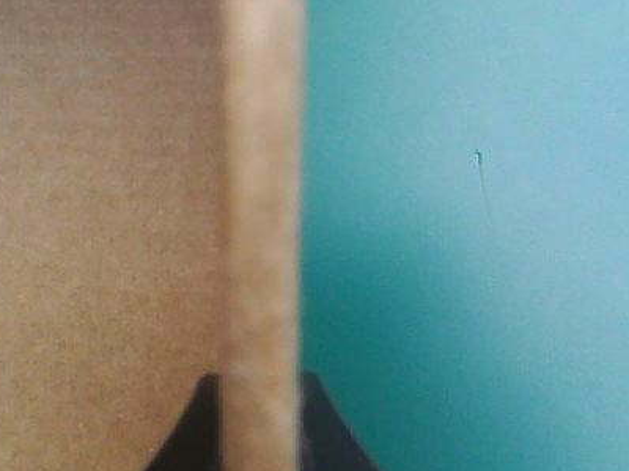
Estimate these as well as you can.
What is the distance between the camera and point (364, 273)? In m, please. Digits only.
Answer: 0.292
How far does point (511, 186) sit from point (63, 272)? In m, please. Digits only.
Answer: 0.181
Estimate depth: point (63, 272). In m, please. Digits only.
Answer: 0.156
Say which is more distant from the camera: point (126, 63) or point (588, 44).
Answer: point (588, 44)
